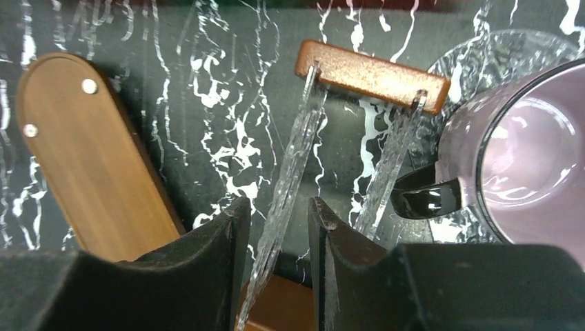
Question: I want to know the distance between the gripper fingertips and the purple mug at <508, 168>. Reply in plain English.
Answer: Right now, the purple mug at <508, 168> is 16.0 cm from the gripper tips.

